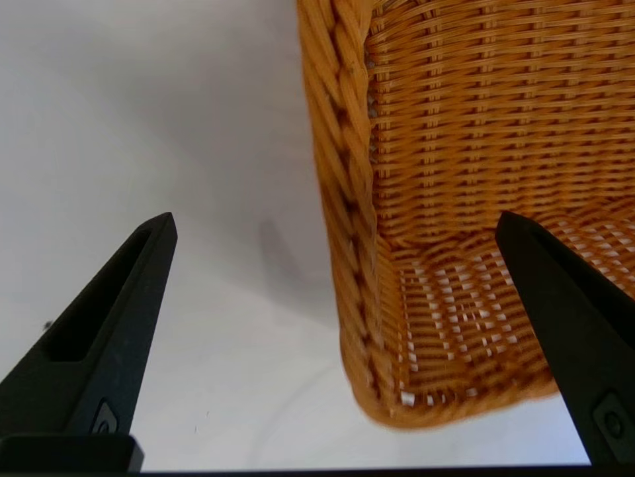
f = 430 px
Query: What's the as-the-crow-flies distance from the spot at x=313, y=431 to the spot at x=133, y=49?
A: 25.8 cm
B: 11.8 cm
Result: A
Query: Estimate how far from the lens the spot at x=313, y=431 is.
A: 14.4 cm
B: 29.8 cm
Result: B
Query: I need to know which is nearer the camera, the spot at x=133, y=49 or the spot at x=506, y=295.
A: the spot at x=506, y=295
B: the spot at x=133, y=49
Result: B
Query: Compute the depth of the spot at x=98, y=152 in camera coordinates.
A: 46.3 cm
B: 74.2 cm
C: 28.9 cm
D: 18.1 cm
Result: D
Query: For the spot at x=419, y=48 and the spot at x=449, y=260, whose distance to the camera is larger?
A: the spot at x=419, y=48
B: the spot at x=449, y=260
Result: B
